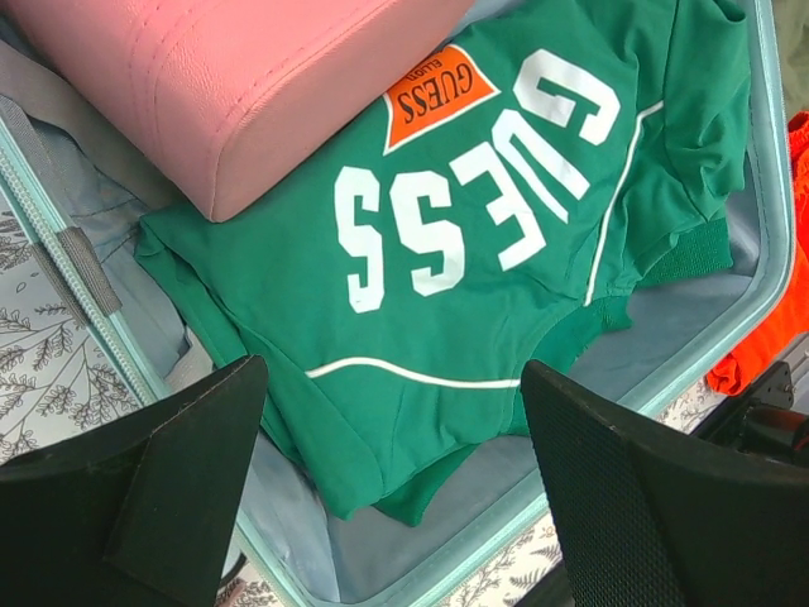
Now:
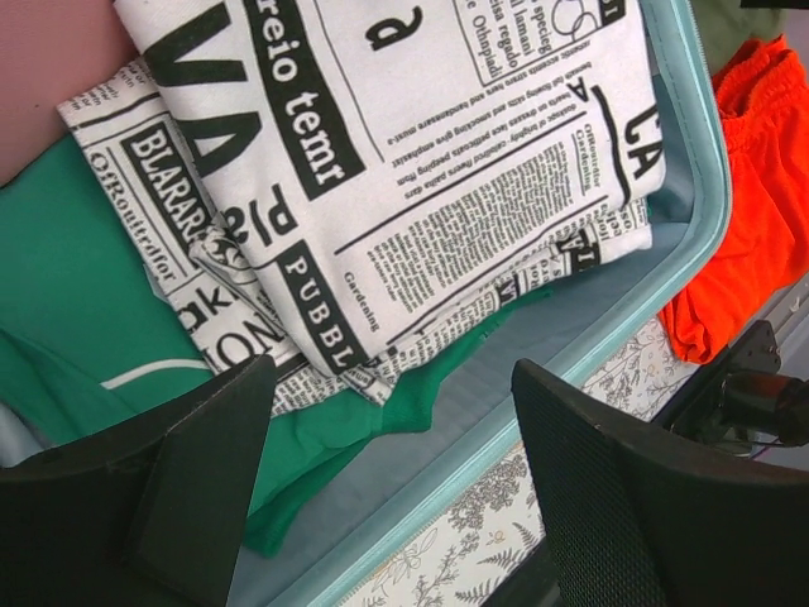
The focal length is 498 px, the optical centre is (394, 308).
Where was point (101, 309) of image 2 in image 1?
[314, 311]
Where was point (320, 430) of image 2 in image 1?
[453, 425]
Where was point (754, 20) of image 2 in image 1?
[804, 95]
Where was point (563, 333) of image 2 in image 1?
[647, 361]
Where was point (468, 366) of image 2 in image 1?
hidden
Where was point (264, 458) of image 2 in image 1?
[411, 444]
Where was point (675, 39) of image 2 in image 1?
[766, 126]
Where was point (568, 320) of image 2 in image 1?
[650, 350]
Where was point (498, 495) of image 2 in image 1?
hidden
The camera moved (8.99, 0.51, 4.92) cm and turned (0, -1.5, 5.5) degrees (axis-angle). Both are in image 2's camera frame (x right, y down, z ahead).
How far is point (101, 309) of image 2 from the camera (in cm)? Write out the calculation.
Same point in image 1: (314, 311)
Lens distortion: small
Corrected for the turn = (314, 311) rotated by (0, 1.5, -5.5) degrees = (328, 318)
Disparity in x = 328 - 101 = 227 px
Pixels from centre = 328 - 394 = -66 px
Depth = (focal length * move right - pixels from centre * move ahead) / disparity = (498 * 8.99 - (-66) * 4.92) / 227 = (4477.02 - (-324.72)) / 227 = 4801.74 / 227 = 21.2 cm
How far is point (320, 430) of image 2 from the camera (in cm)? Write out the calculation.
Same point in image 1: (453, 425)
Lens distortion: small
Corrected for the turn = (453, 425) rotated by (0, 1.5, -5.5) degrees = (477, 419)
Disparity in x = 477 - 320 = 157 px
Pixels from centre = 477 - 394 = 83 px
Depth = (focal length * move right - pixels from centre * move ahead) / disparity = (498 * 8.99 - 83 * 4.92) / 157 = (4477.02 - 408.36) / 157 = 4068.66 / 157 = 25.9 cm
